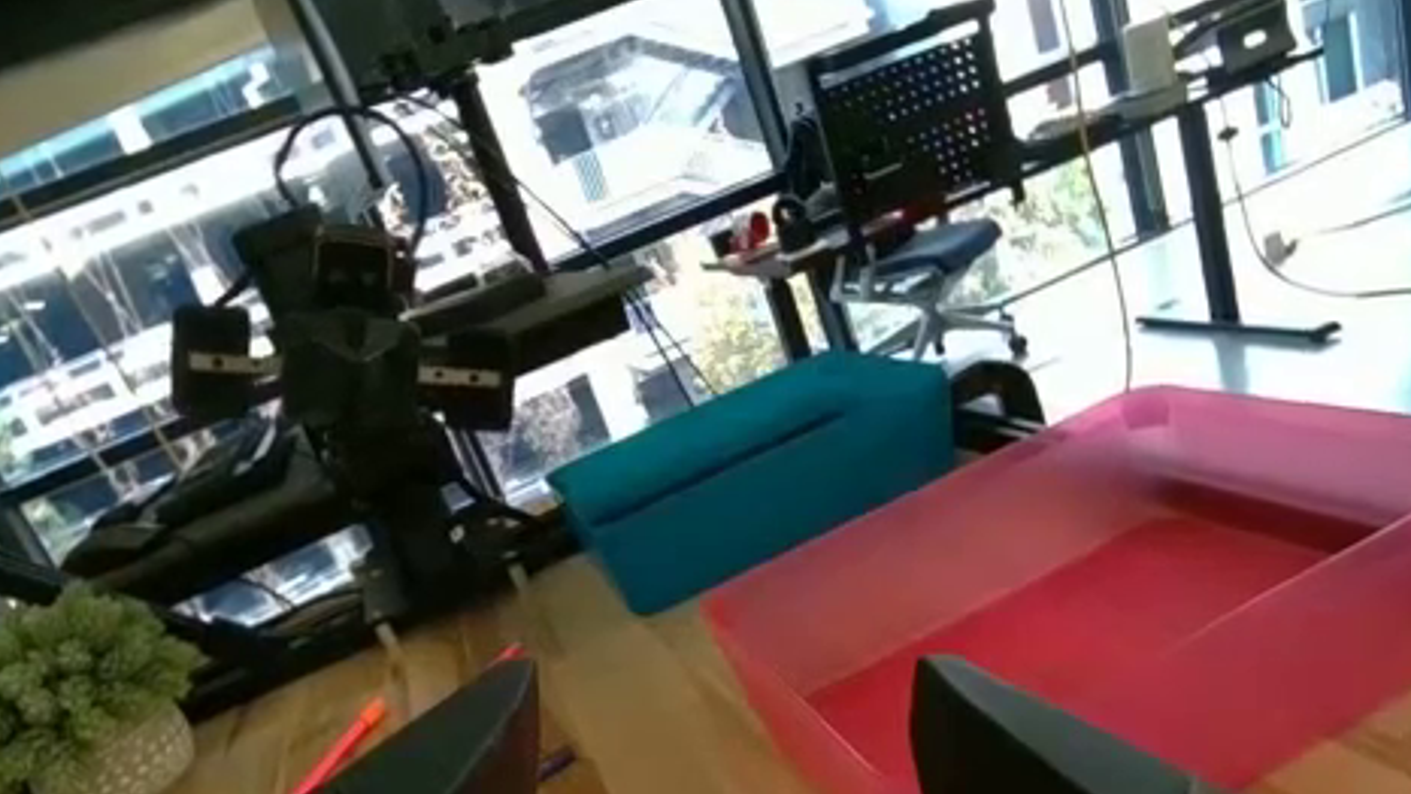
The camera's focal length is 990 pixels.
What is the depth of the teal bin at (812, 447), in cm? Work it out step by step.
Physical size ≈ 25.6 cm
Edges: (587, 549), (946, 386)
Size in the image = √((946 − 587)² + (549 − 386)²) = 394 px
Distance from the camera = focal length × physical size ÷ size in the image = 990 × 25.6 ÷ 394 = 64.3 cm
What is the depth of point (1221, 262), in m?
3.137
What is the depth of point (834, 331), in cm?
261.9
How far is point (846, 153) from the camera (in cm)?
223.4
